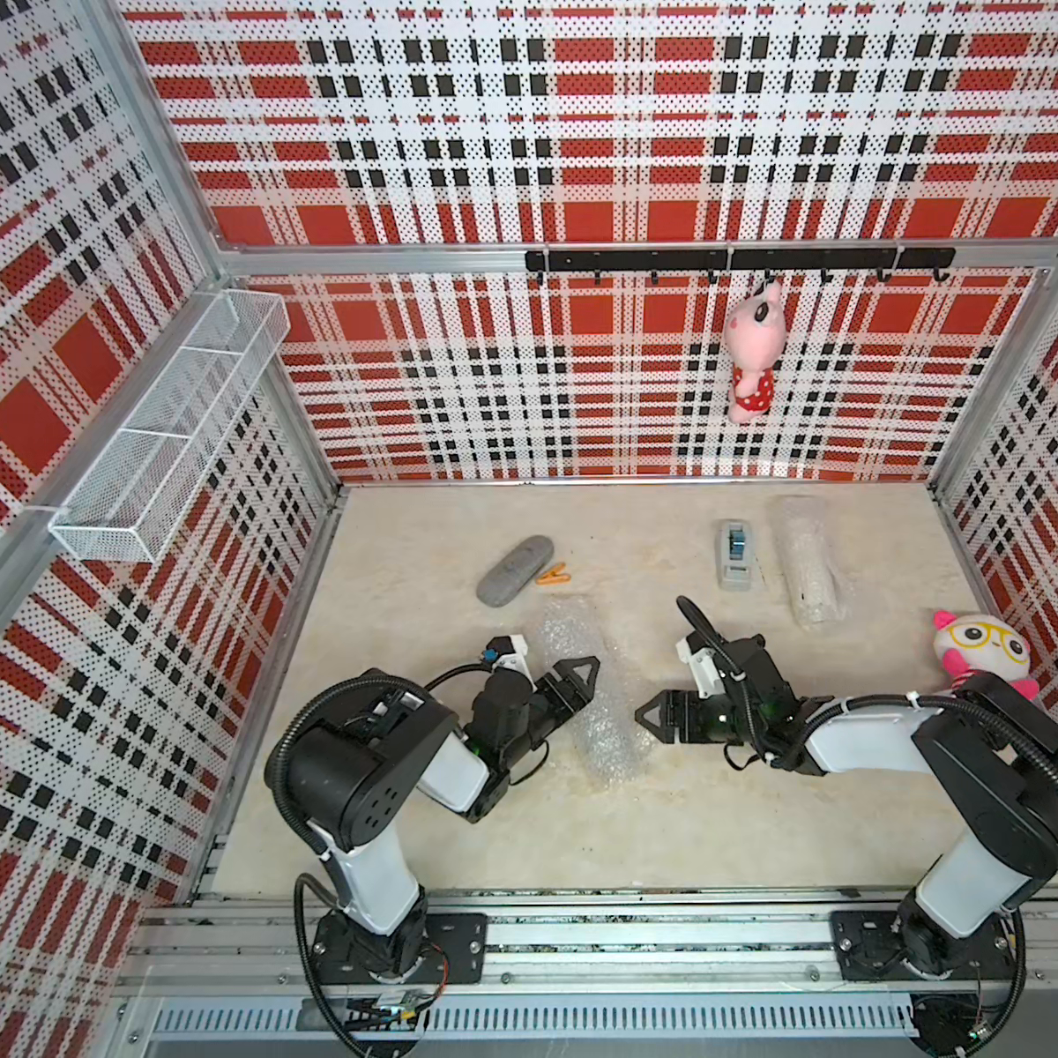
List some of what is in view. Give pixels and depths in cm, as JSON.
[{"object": "grey tape dispenser", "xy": [735, 539], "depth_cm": 108.1}, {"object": "aluminium base rail", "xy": [236, 956], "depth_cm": 75.8}, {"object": "pink hanging plush toy", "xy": [752, 338], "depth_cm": 92.4}]
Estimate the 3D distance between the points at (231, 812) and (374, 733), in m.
0.48
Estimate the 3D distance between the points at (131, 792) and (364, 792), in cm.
49.3
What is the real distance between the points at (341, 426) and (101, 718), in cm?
61.4
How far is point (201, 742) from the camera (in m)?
0.89
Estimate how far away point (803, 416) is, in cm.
118.7
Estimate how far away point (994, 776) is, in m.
0.47
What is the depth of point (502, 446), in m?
1.24
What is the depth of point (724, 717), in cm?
79.3
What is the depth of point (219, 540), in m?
0.94
